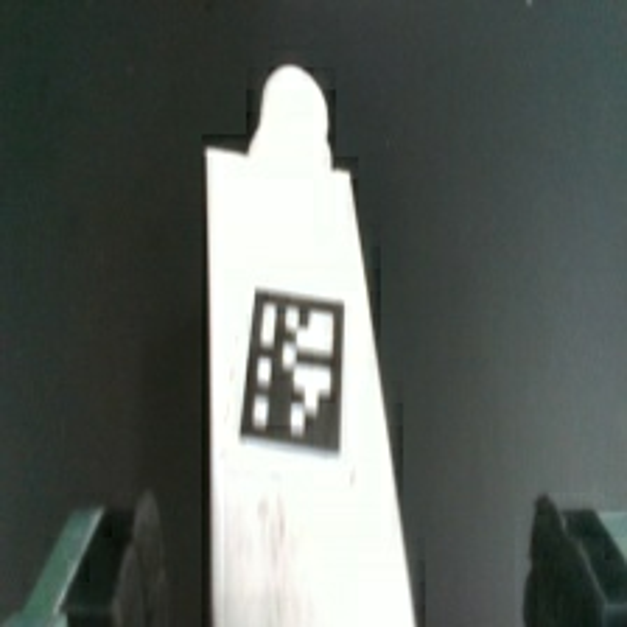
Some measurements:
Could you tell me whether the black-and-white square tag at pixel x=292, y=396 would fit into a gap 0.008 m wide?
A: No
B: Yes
A
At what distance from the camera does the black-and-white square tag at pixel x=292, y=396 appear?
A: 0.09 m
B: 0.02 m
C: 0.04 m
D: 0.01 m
A
